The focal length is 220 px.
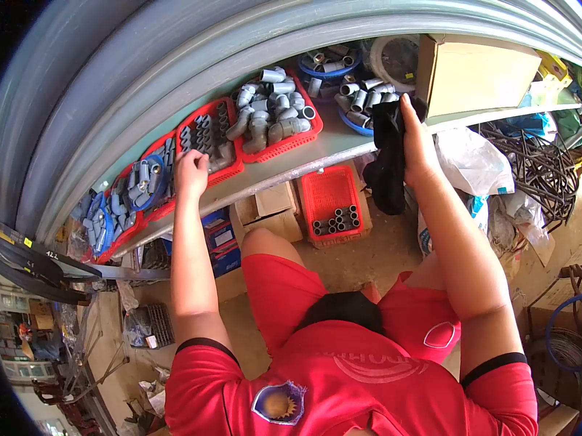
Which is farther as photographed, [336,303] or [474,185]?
[474,185]

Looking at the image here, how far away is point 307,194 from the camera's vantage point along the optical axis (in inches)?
35.86

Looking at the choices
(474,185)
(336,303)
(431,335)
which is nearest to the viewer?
(431,335)

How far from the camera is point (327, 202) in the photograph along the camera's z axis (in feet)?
3.019

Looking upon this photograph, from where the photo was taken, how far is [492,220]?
2.621 feet

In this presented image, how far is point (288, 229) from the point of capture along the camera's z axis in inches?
35.11

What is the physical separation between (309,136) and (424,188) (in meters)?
0.315

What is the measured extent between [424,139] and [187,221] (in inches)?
17.17

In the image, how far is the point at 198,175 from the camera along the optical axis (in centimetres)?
44.6

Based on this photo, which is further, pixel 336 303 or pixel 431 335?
pixel 336 303

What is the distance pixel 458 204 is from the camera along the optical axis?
0.826ft

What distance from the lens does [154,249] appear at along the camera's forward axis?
94.3 cm

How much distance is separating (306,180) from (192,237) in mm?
600

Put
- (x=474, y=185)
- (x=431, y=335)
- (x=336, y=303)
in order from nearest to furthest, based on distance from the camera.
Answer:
(x=431, y=335)
(x=336, y=303)
(x=474, y=185)

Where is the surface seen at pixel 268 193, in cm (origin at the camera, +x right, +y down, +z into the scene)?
(-9.1, -9.9, 90.1)

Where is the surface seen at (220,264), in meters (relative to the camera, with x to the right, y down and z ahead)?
(-0.315, 0.202, 0.942)

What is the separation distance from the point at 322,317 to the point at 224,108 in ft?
2.043

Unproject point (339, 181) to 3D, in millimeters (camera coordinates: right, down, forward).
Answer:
(203, -156, 917)

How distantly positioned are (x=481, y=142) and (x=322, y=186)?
0.679m

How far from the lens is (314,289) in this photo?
0.539 metres

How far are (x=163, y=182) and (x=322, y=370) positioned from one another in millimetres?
607

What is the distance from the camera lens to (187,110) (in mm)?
630
